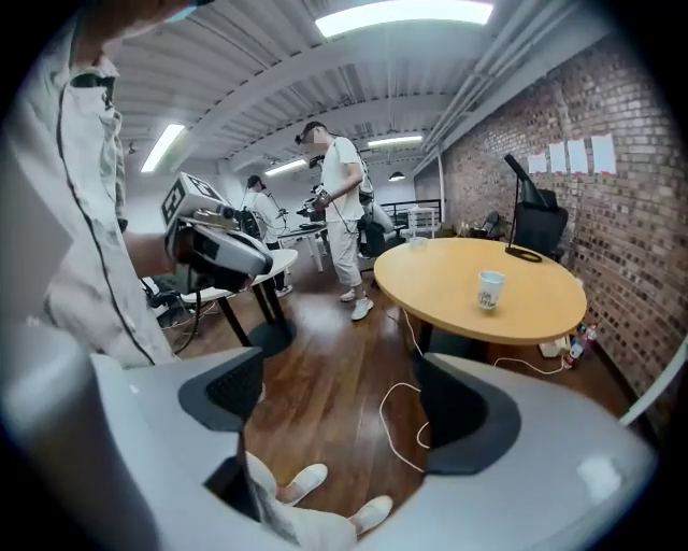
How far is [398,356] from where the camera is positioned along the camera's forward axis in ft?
3.53

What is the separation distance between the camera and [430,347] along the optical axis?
1.05 metres

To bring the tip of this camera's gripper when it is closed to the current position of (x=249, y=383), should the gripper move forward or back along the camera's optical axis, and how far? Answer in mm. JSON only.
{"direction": "back", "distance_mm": 39}

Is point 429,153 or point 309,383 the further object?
point 429,153

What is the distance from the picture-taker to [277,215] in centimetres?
209.3

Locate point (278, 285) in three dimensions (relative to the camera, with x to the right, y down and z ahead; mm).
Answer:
(-964, 177, 2309)

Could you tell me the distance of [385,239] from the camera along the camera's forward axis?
1.92 m

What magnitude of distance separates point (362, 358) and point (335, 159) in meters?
1.51

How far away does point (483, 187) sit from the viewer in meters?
2.18

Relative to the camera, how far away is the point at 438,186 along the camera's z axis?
4311 mm

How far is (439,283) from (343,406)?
0.87 metres

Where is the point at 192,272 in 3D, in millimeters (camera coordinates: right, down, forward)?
(-187, -1, 158)

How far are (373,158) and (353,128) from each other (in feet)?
5.36

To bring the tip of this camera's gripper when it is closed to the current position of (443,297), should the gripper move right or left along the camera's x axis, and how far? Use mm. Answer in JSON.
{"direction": "right", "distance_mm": 311}

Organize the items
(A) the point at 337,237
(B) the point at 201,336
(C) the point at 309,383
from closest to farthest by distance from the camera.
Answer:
(C) the point at 309,383
(A) the point at 337,237
(B) the point at 201,336

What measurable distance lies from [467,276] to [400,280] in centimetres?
26.5

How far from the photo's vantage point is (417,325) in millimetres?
1321

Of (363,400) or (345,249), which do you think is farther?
(345,249)

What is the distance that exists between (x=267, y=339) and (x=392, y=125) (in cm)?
494.9

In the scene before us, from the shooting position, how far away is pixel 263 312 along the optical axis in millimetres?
1554

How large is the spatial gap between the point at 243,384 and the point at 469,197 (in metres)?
4.18

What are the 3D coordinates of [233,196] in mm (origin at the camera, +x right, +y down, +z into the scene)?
(-2776, -1953, 3409)

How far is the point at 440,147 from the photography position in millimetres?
3511

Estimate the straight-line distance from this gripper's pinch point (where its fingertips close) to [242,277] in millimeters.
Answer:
159

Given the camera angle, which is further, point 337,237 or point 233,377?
point 337,237

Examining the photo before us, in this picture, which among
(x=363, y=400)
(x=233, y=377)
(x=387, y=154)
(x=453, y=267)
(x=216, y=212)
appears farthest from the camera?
(x=387, y=154)

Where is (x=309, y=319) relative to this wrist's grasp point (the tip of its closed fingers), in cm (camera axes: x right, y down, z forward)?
(-36.5, 43.0, 156.8)
